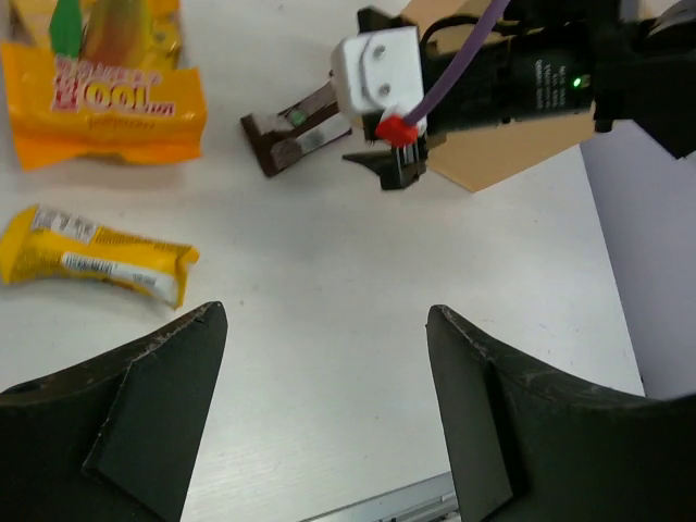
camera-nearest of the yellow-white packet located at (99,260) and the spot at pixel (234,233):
the yellow-white packet located at (99,260)
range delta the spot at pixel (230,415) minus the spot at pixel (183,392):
24.0 centimetres
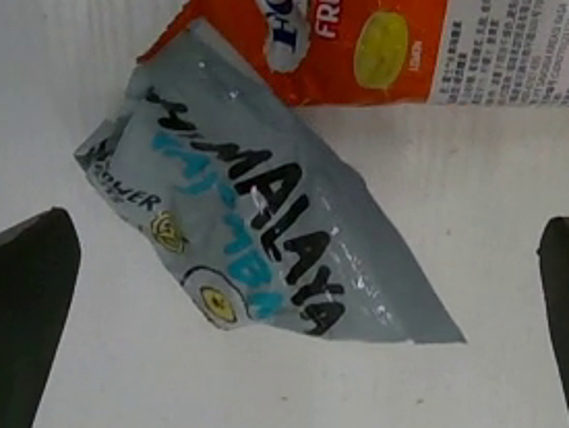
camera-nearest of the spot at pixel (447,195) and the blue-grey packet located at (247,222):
the blue-grey packet located at (247,222)
